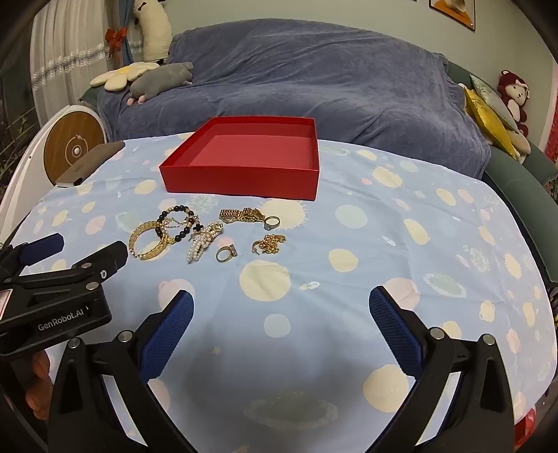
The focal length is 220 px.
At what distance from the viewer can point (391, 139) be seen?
0.776 m

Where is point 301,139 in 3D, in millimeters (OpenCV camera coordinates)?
(50, -196, 458)

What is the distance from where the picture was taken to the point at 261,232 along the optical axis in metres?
0.265

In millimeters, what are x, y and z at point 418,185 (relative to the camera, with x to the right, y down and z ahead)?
(275, -81, 356)

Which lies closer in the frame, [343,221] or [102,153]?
[343,221]

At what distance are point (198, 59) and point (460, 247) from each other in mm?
1720

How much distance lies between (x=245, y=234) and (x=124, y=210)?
0.217 m

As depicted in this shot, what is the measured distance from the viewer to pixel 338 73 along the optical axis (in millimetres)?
959

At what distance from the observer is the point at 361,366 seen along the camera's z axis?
0.490 feet

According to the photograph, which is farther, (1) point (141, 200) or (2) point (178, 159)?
(2) point (178, 159)

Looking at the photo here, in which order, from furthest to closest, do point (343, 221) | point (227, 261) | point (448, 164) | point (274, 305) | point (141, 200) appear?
point (448, 164) > point (141, 200) > point (343, 221) > point (227, 261) > point (274, 305)

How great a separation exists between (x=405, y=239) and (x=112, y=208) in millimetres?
464

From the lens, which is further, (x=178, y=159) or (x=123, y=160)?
(x=123, y=160)

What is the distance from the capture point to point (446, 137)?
0.716 m

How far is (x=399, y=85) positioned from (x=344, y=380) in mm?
1406

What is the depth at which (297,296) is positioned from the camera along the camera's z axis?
203 mm

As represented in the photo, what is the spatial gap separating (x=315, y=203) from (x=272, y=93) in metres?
0.758

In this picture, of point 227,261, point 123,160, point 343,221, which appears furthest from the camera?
point 123,160

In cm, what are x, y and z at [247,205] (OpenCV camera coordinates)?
(-4.4, -3.0, 29.9)

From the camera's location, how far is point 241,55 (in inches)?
40.07

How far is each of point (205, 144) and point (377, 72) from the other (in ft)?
3.819

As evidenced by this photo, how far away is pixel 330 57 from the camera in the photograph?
94.2 cm

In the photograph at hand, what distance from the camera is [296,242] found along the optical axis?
9.98 inches
